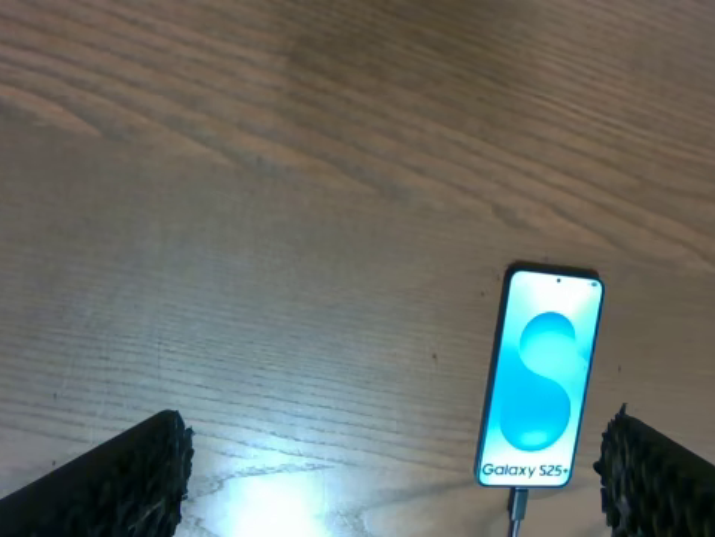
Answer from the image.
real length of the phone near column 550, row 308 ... 0.160m.
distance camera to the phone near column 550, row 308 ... 0.336m.
